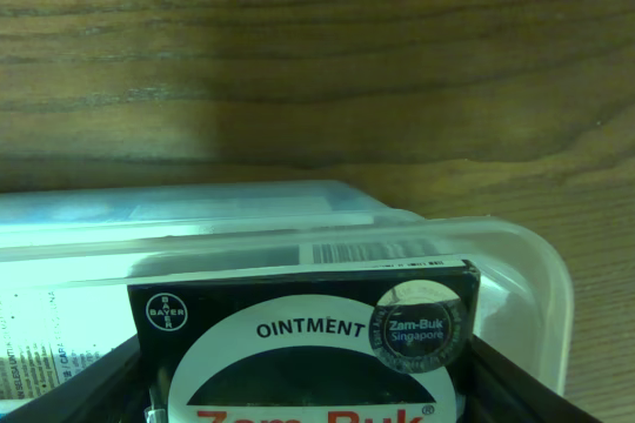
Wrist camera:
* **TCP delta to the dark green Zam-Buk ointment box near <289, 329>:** Left: 0.1 in; up: 0.9 in; back: 0.8 in
